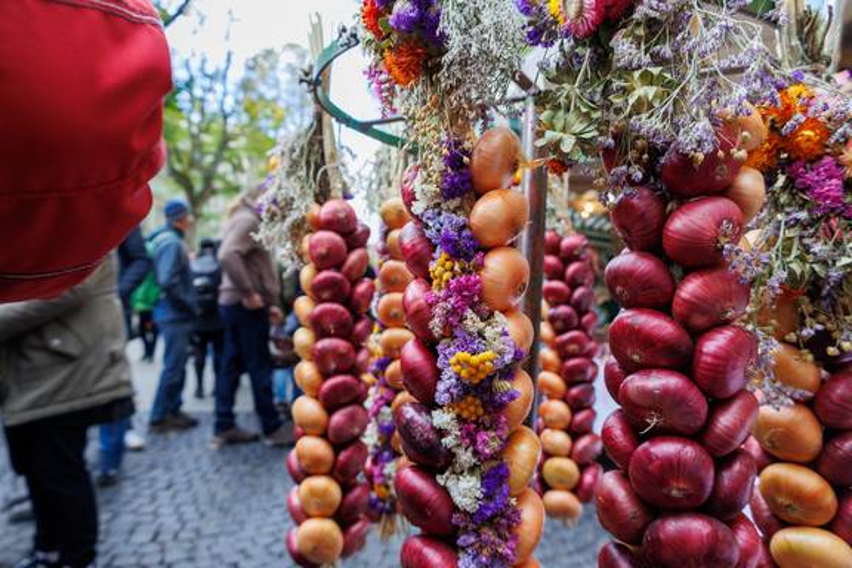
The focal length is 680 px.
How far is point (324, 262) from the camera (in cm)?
288.9
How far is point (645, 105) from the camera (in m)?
1.951
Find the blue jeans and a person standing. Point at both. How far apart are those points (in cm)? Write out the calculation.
Blue jeans: pixel (246, 361), depth ≈ 483.1 cm
Person standing: pixel (246, 326), depth ≈ 477.3 cm
Gap in the image plane ≈ 25.5 cm
Depth gap = 483.1 − 477.3 = 5.8 cm
Total distance = √(gap in the image plane² + depth gap²) = √(25.5² + 5.8²) = 26.2 cm
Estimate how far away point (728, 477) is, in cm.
198.5
